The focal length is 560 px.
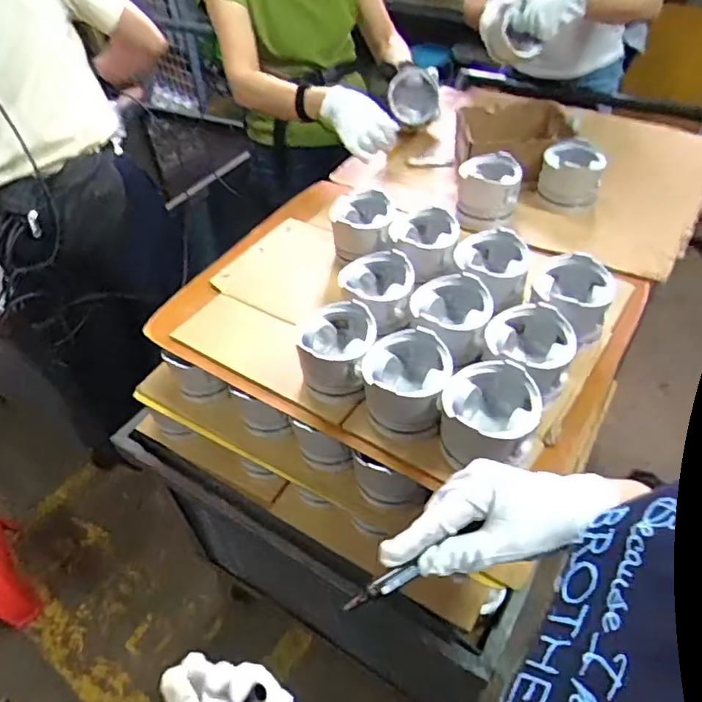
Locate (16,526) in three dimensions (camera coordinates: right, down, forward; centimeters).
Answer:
(-94.0, 49.4, 156.7)

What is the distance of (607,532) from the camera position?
331 mm

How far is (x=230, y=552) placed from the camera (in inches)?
47.83

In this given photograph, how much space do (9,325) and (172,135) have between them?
5.852ft

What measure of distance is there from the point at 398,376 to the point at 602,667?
44.7 centimetres

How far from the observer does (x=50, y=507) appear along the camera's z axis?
5.302ft

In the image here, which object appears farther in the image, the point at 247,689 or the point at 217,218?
the point at 217,218

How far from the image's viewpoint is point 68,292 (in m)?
1.014

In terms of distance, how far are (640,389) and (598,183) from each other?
1.211 ft

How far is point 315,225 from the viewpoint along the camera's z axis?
39.77 inches

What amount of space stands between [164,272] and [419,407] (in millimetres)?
698

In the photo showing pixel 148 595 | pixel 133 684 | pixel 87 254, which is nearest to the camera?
pixel 87 254

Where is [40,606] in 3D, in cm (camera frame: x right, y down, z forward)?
(-80.6, 66.3, 144.8)

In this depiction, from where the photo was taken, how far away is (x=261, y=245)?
0.995 metres

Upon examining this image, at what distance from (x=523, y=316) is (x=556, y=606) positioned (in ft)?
1.423

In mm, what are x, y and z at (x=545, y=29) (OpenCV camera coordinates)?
(386, -640, 1109)

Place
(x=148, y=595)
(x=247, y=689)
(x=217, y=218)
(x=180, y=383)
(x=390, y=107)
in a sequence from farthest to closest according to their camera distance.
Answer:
(x=217, y=218) > (x=148, y=595) > (x=390, y=107) > (x=180, y=383) > (x=247, y=689)

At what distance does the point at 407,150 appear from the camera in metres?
1.126

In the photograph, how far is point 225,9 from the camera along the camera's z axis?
3.588 feet

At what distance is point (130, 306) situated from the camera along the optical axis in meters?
1.064

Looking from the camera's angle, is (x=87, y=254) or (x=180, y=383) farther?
(x=87, y=254)

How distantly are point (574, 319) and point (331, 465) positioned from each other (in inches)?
14.46

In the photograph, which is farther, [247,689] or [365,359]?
[365,359]
